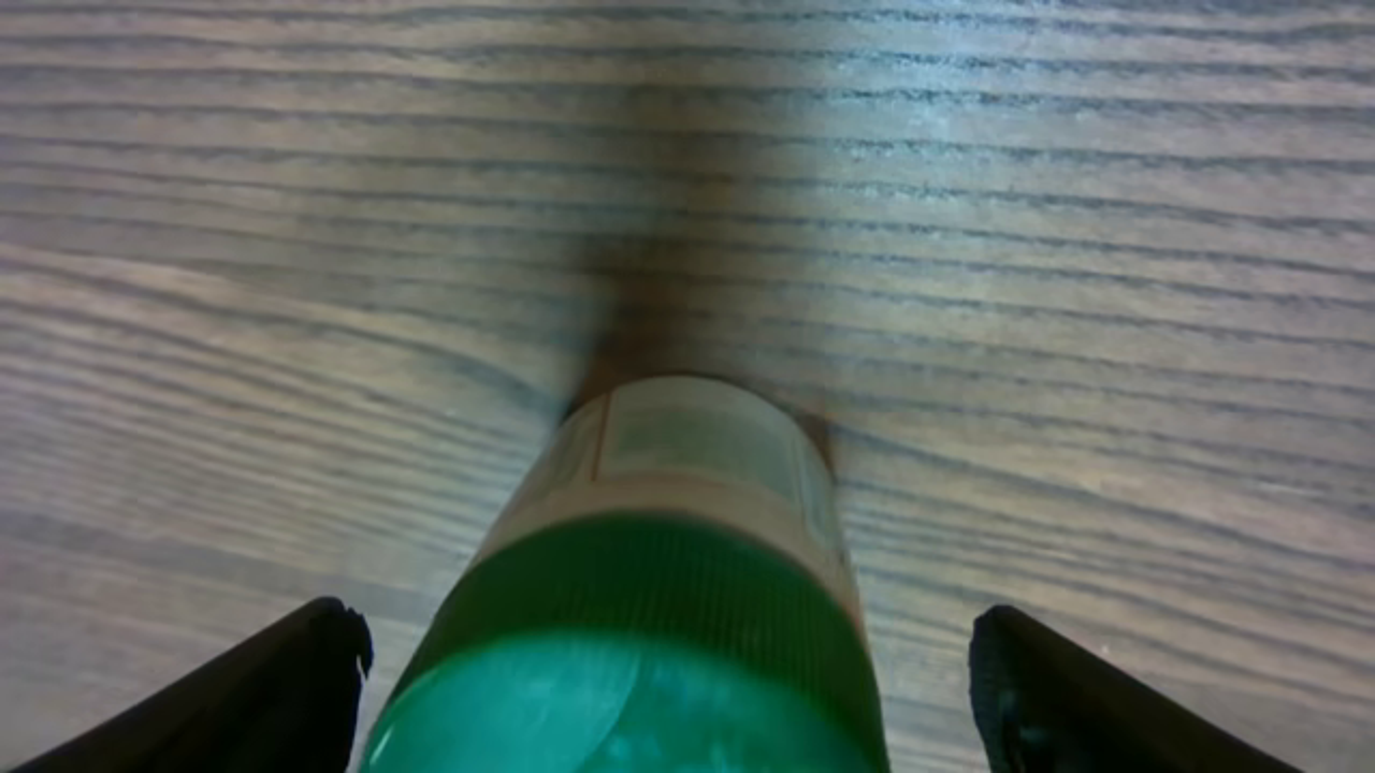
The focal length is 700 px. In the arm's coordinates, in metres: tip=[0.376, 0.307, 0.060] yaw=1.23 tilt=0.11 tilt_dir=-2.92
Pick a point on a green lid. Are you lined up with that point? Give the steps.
Green lid: at (637, 647)
Where the gripper would land: (700, 447)
Error right in the picture ≈ -0.003 m
Error up in the picture ≈ 0.017 m (as if seen from straight overhead; perspective puts the point's pixel below the landing spot)
Picture right, in the arm's axes = (cos(yaw), sin(yaw)) = (cos(1.23), sin(1.23)) = (0.334, 0.942)
Picture up, in the arm's axes = (-sin(yaw), cos(yaw)) = (-0.942, 0.334)
Move = error right × picture right + error up × picture up = -0.003 × (0.334, 0.942) + 0.017 × (-0.942, 0.334) = (-0.017, 0.003) m
Goal = tip + move = (0.376, 0.307) + (-0.017, 0.003) = (0.359, 0.310) m
Length of the move = √((-0.017)² + 0.003²) = 0.017 m
Lined up (within 0.02 m)? 0.017 < 0.02, so yes
